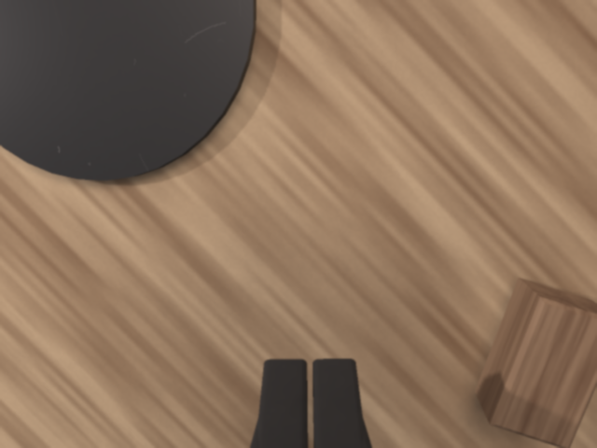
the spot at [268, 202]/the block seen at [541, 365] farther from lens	the spot at [268, 202]
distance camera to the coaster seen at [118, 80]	137 millimetres
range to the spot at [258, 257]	144 millimetres
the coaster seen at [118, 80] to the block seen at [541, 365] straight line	123 millimetres
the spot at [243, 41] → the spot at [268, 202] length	40 millimetres
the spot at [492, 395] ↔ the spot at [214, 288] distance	76 millimetres
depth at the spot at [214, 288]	147 millimetres
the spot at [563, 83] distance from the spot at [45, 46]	129 millimetres
